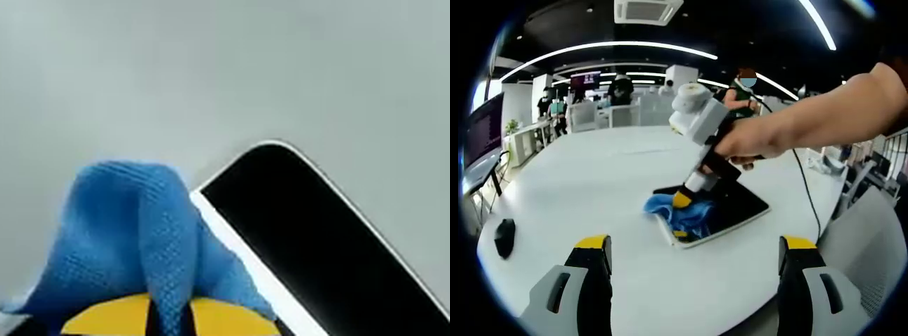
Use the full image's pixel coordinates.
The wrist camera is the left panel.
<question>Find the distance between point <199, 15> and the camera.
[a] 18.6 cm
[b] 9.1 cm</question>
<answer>a</answer>
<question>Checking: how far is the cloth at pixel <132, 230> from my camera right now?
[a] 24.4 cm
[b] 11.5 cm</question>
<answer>b</answer>
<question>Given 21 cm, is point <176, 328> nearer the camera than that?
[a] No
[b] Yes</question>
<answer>b</answer>
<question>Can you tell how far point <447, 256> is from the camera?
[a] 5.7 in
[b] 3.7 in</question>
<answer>a</answer>
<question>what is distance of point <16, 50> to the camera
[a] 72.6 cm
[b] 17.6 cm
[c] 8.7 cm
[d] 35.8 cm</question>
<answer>b</answer>
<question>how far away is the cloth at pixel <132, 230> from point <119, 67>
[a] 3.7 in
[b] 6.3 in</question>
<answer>a</answer>
